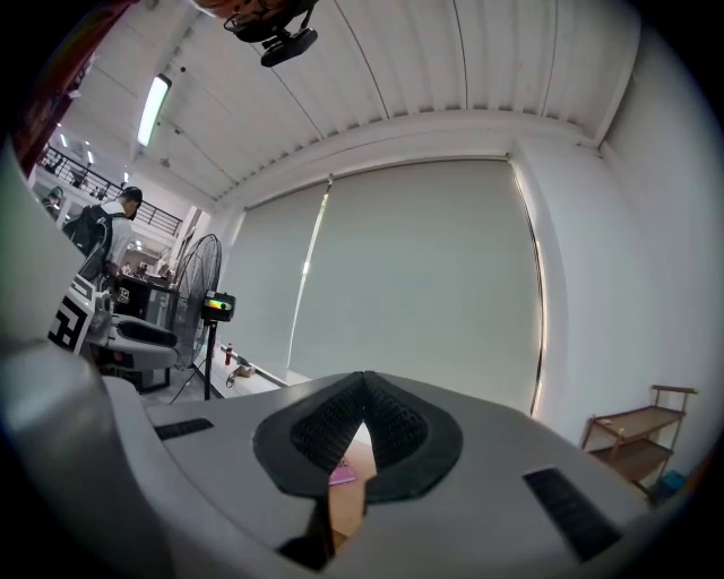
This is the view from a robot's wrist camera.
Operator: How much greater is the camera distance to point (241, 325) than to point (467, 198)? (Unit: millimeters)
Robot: 557 mm.
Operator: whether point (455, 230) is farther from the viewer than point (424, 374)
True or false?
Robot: True.
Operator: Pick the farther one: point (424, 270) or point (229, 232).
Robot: Point (229, 232).
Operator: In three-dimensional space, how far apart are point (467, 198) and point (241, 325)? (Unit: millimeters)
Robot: 2477 mm.
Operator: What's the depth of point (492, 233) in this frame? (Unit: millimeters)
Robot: 984 mm.
